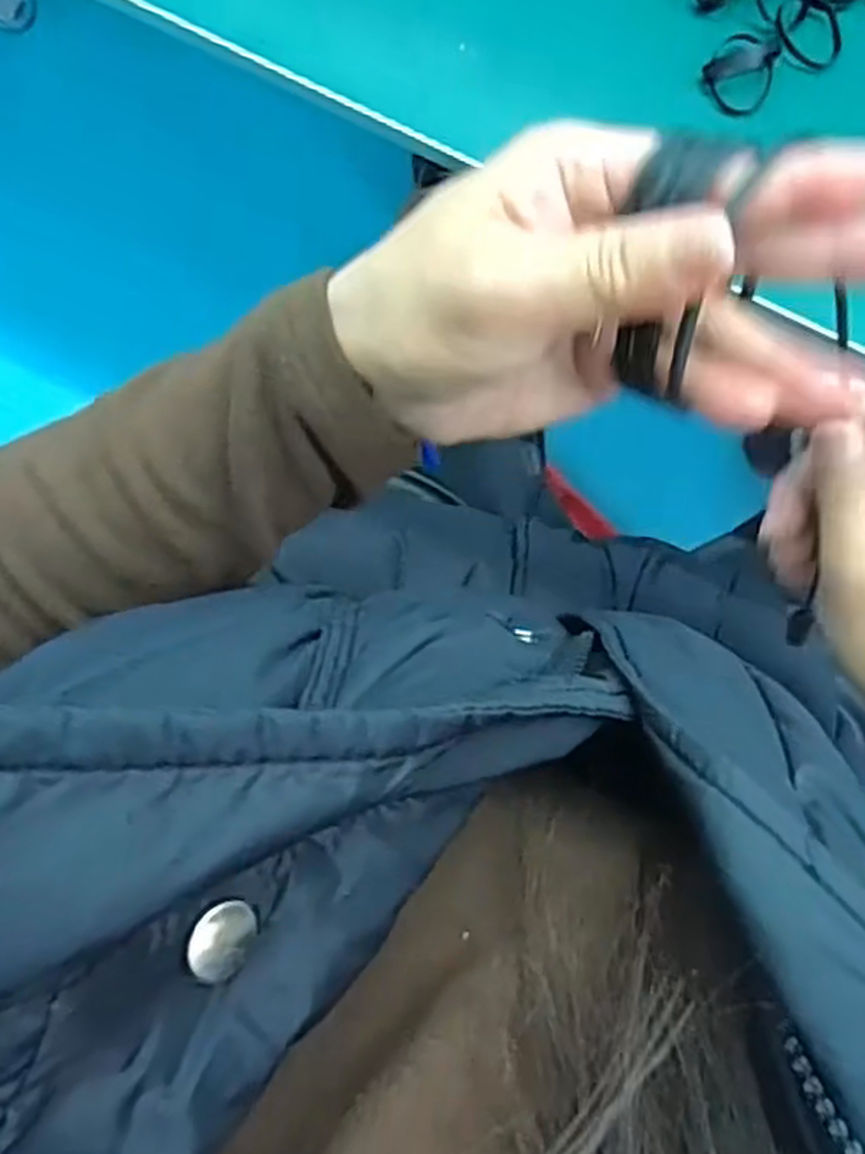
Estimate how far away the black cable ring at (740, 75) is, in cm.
34.3
